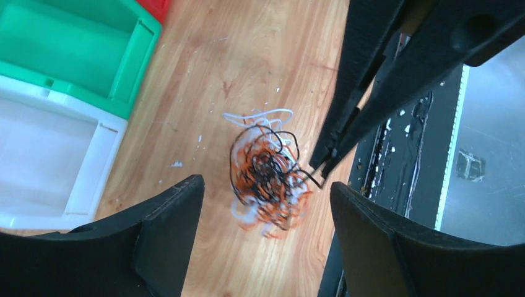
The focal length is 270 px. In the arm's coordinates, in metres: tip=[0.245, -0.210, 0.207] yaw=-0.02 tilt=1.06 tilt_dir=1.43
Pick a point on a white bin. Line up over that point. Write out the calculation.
White bin: at (60, 135)
Going straight down, the gripper lands at: (235, 191)
Error right in the image ≈ -0.200 m
Error up in the image ≈ 0.057 m
Image right, in the arm's axes = (cos(yaw), sin(yaw)) = (cos(-0.02), sin(-0.02)) = (1.000, -0.020)
Image up, in the arm's axes = (-sin(yaw), cos(yaw)) = (0.020, 1.000)
Move = error right × image right + error up × image up = -0.200 × (1.000, -0.020) + 0.057 × (0.020, 1.000) = (-0.199, 0.061) m
Target = tip + move = (0.245, -0.210) + (-0.199, 0.061) = (0.046, -0.149) m
Length of the move = √((-0.199)² + 0.061²) = 0.208 m
Lined up to begin with (within 0.02 m)? 0.208 ≥ 0.02, so no
